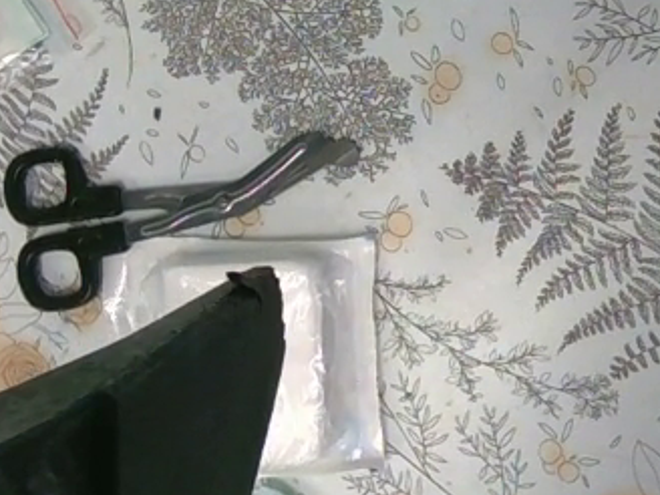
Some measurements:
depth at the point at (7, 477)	7.8 cm.
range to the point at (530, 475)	33.7 cm.
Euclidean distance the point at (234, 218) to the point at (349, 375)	7.7 cm.
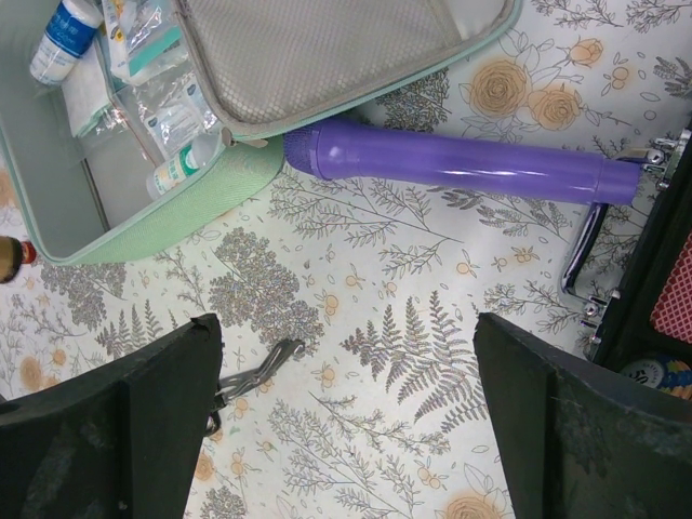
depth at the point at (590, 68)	30.0 cm.
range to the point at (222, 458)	43.1 cm.
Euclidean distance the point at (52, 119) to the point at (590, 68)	47.7 cm.
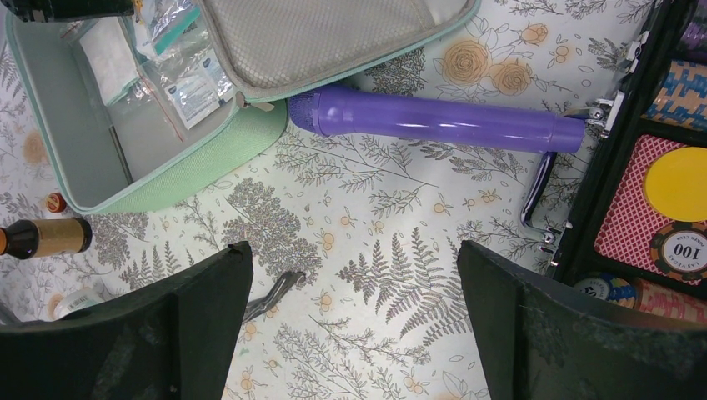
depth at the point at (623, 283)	24.8 cm.
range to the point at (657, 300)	23.0 cm.
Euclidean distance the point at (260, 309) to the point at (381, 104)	23.9 cm.
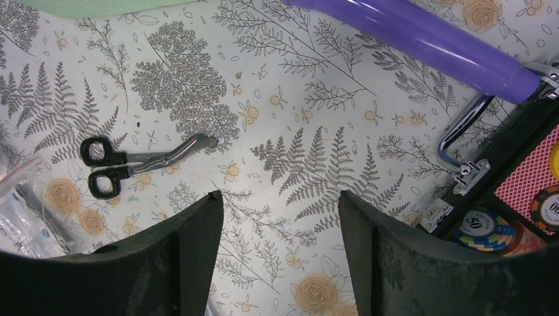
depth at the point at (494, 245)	22.4 cm.
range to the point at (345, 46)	25.4 cm.
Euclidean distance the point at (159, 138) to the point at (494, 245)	31.1 cm.
